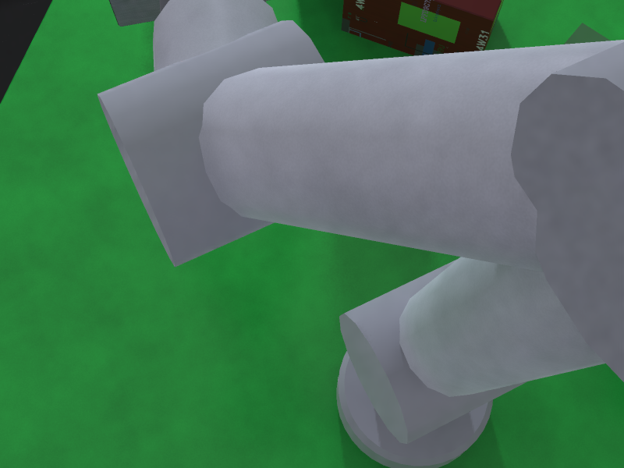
point (117,73) z-depth ... 726 millimetres.
distance camera to point (442,246) ... 259 millimetres.
farther object (point (227,204) | point (345,359)) ... Point (345,359).
viewer distance to point (428,1) ... 671 millimetres.
real distance point (345,359) to point (452,8) ... 282 millimetres.
est. distance point (620,65) to point (117,73) ... 611 millimetres.
distance point (428,1) to point (227,204) ... 382 millimetres.
